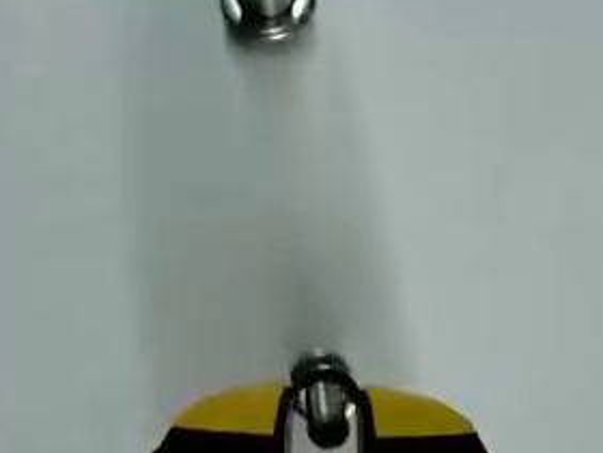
Operator: distance from camera to the surface at (235, 307)?
(a) 8.4 cm
(b) 4.5 cm
(c) 2.4 cm
(d) 15.6 cm
Robot: d
Operator: the depth at the surface at (186, 272)?
(a) 15.7 cm
(b) 9.5 cm
Robot: a
Operator: Tell me how far it is between the surface at (209, 279) and the surface at (304, 212).
(a) 1.9 cm
(b) 0.9 cm
(c) 0.4 cm
(d) 4.0 cm
Robot: d
